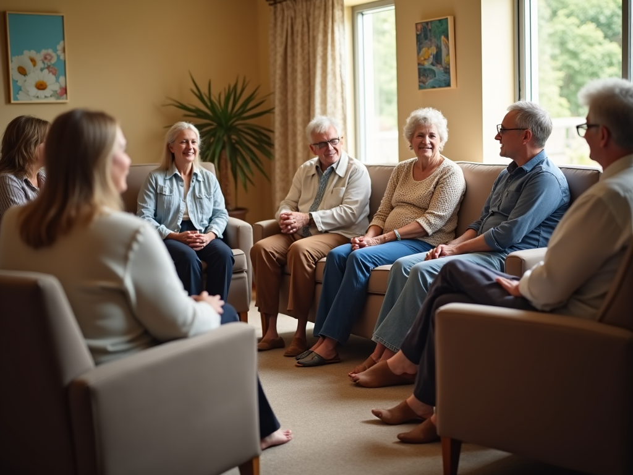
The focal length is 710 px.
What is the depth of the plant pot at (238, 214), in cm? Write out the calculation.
Edges: (227, 210), (246, 215)
Actual span: about 15.9 cm
Span in the image = sqrt((246 - 227)^2 + (215 - 210)^2) = 20 px
Distance from the camera = focal length * actual span / span in the image = 710 * 15.9 / 20 = 564.5 cm
